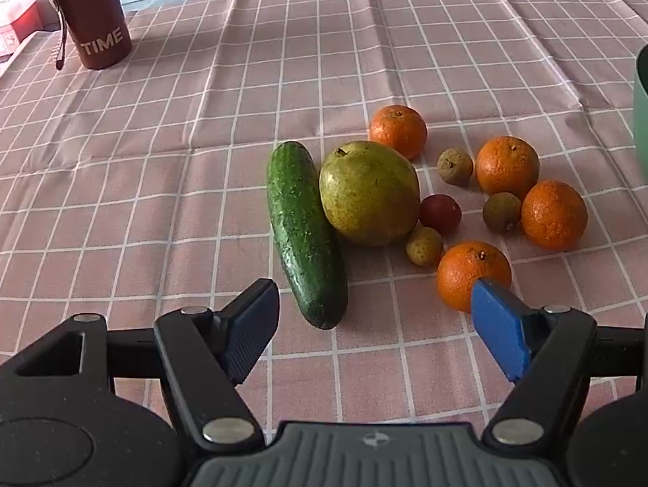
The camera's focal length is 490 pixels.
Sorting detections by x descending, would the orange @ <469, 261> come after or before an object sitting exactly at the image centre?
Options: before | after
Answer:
before
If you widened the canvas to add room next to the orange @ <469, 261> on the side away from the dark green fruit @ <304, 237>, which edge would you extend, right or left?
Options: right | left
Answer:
right
